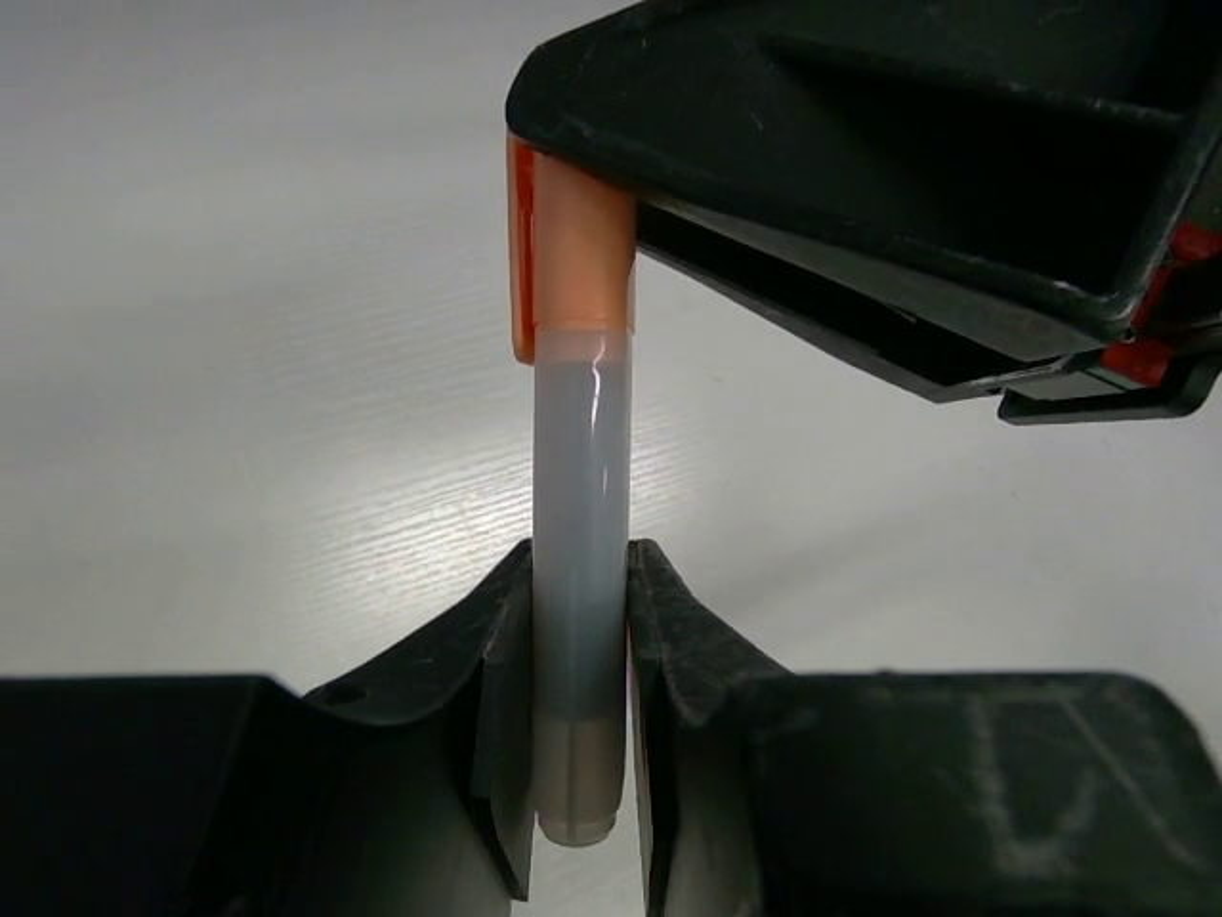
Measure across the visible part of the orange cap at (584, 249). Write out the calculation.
Actual size ≈ 1.9 cm
Endpoints: (510, 251), (634, 248)
Size in pixels = √((634 − 510)² + (251 − 248)²) = 124 px
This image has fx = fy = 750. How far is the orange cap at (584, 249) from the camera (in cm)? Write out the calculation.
Distance from the camera = focal length × actual size ÷ size in pixels = 750 × 1.9 ÷ 124 = 11.5 cm
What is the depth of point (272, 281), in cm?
30.9
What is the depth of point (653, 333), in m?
0.362
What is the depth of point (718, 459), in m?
0.346
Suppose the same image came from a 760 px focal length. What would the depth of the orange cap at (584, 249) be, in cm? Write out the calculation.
Distance from the camera = focal length × actual size ÷ size in pixels = 760 × 1.9 ÷ 124 = 11.6 cm
